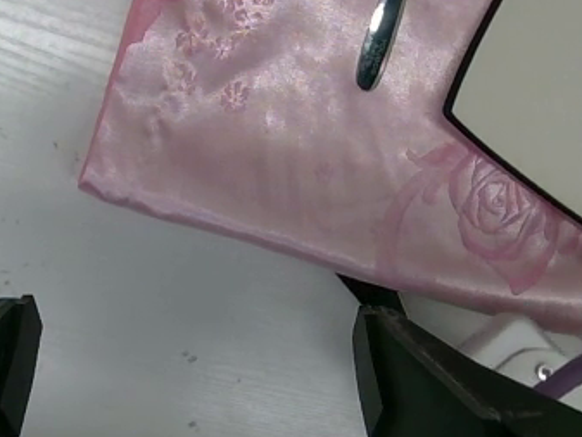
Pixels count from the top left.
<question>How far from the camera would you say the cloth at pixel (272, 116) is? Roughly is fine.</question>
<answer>347 millimetres.</answer>
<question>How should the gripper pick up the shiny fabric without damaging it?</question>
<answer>Pinch an edge gently, without snagging</answer>
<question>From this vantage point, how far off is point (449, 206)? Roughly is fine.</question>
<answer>389 millimetres.</answer>
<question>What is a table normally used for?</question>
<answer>It gives people a flat surface to put things on or work at.</answer>
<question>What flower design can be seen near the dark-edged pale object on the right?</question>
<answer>A rose</answer>
